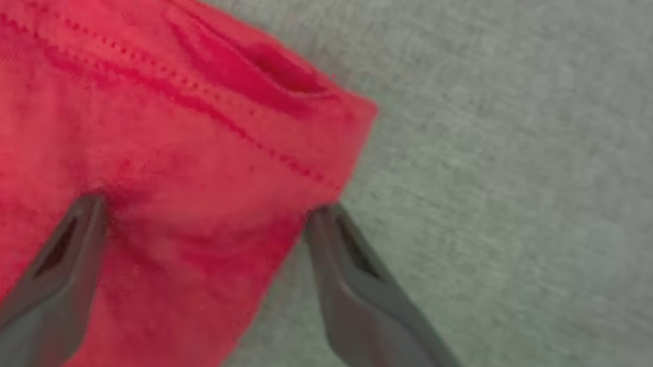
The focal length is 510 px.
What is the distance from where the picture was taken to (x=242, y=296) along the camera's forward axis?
3.87 inches

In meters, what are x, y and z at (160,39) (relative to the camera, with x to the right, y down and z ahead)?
(-0.030, -0.027, 0.090)

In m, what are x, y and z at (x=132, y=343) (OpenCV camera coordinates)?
(-0.036, 0.031, 0.092)

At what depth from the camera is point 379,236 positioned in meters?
0.10

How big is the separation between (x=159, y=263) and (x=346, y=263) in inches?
1.39

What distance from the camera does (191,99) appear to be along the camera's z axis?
91mm

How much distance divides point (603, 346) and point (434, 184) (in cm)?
5.2

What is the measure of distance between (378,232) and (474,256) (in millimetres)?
21

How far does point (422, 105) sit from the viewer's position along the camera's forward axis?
108mm

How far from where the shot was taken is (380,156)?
105 mm

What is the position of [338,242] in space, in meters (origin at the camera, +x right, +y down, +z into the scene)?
(0.002, 0.010, 0.090)

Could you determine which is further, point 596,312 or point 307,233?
point 596,312

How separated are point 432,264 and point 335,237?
1.04 inches

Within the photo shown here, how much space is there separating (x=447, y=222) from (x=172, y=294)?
5.7cm

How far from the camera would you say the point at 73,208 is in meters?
0.09

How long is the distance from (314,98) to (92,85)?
42mm

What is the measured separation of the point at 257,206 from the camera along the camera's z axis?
0.10 meters

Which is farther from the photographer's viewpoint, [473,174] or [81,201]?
[473,174]

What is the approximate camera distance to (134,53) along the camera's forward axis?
8.9cm

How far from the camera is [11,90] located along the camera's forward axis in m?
0.08
